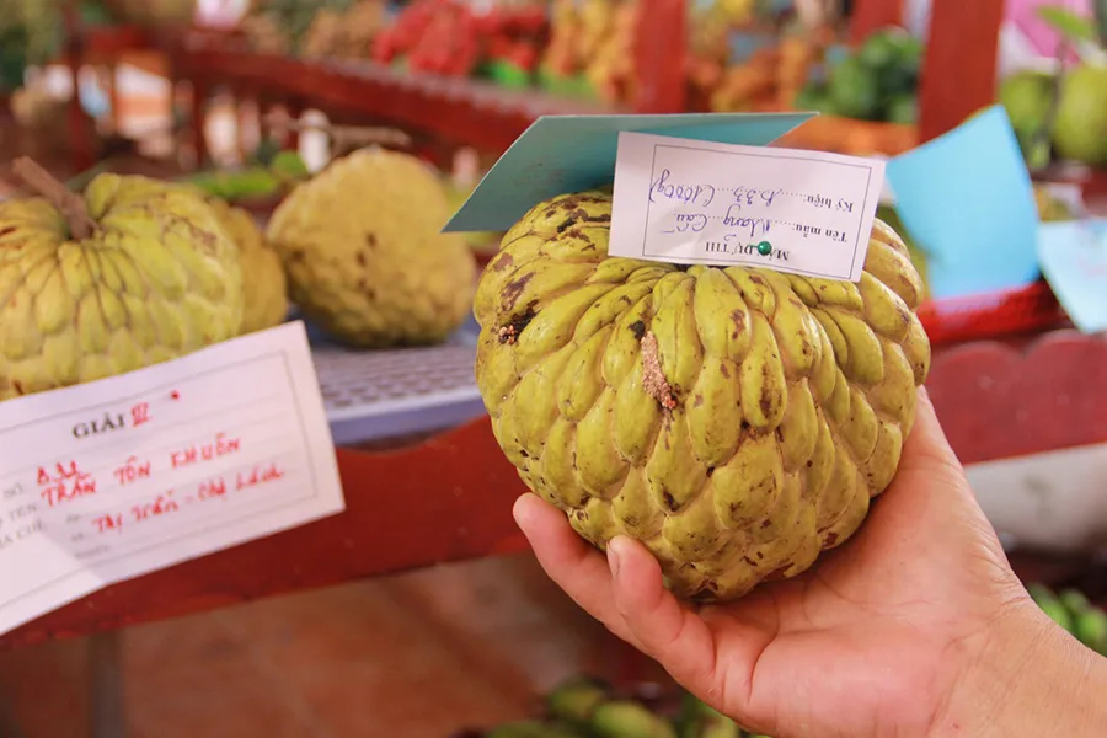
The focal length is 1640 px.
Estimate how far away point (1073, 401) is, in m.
0.72
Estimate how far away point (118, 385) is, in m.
0.56
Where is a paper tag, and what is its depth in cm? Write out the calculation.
Location: (743, 207)
Edge pixels: (615, 194), (873, 217)
Apparent size = √((873 - 615)² + (217 - 194)²) = 259 px
Physical size ≈ 7.5 cm
Depth = focal length × physical size / apparent size = 1640 × 7.5 / 259 = 47.5 cm
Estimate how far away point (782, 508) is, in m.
0.46
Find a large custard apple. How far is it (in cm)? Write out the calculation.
Location: (696, 394)
Edge pixels: (482, 335), (899, 449)
Apparent size = √((899 - 482)² + (449 - 335)²) = 432 px
Physical size ≈ 12.2 cm
Depth = focal length × physical size / apparent size = 1640 × 12.2 / 432 = 46.3 cm
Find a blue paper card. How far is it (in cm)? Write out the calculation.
Location: (594, 158)
Edge pixels: (443, 228), (816, 113)
Apparent size = √((816 - 443)² + (228 - 113)²) = 390 px
Physical size ≈ 11.6 cm
Depth = focal length × physical size / apparent size = 1640 × 11.6 / 390 = 48.8 cm
